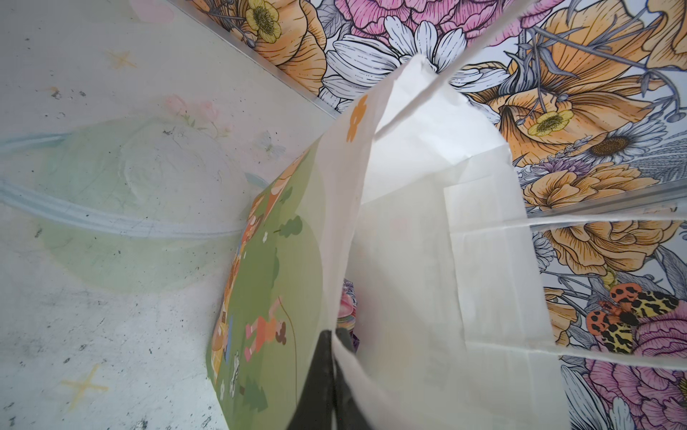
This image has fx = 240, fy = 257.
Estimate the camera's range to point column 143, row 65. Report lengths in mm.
305 mm
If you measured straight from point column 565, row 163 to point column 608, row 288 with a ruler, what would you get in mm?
307 mm
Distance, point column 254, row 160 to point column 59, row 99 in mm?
203 mm
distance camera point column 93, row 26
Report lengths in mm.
285 mm
